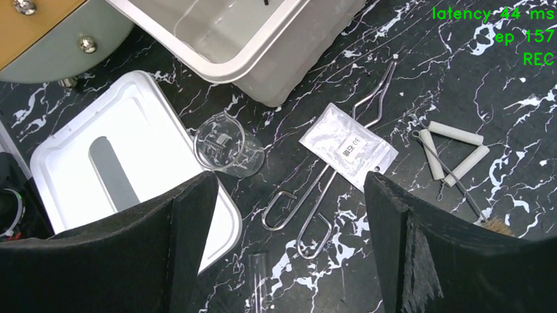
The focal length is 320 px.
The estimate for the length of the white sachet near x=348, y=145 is 3 inches.
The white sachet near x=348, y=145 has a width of 2 inches.
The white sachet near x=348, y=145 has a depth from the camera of 14 inches.
